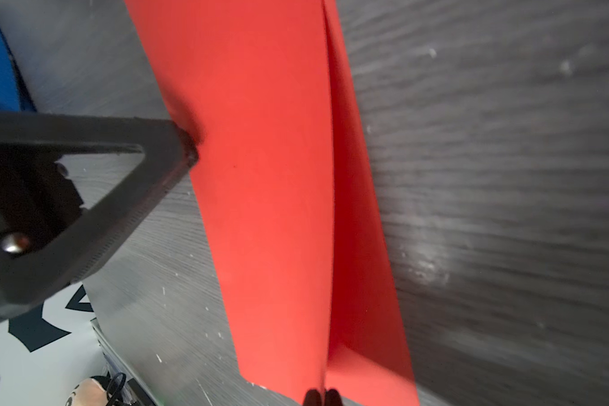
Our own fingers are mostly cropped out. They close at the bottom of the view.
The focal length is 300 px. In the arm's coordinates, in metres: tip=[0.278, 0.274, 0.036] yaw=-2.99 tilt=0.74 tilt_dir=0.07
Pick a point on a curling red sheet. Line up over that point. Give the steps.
Curling red sheet: pixel (238, 28)
Where the gripper would land: (361, 364)
Gap right in the picture ≈ -0.044 m
Gap up in the picture ≈ 0.101 m
Picture right, in the arm's axes = (cos(yaw), sin(yaw)) = (cos(-2.99), sin(-2.99)) = (-0.989, -0.151)
Picture up, in the arm's axes = (-sin(yaw), cos(yaw)) = (0.151, -0.989)
Move = gap right · picture right + gap up · picture up = -0.044 · (-0.989, -0.151) + 0.101 · (0.151, -0.989) = (0.059, -0.093) m
New position = tip + move = (0.278, 0.274) + (0.059, -0.093) = (0.337, 0.181) m
Distance to move = √(0.059² + (-0.093)²) = 0.110 m
Lined up to begin with (within 0.02 m)? 0.110 ≥ 0.02, so no
